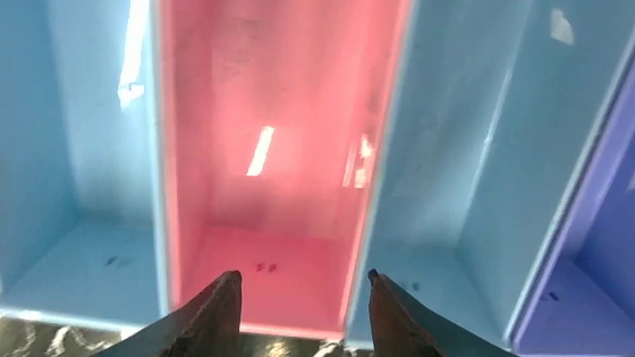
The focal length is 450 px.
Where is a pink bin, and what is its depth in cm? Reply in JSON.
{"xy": [281, 36], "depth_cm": 20.0}
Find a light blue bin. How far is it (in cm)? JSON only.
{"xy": [51, 136], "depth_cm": 20.3}
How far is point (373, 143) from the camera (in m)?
0.159
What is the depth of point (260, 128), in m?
0.221
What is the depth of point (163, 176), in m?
0.157
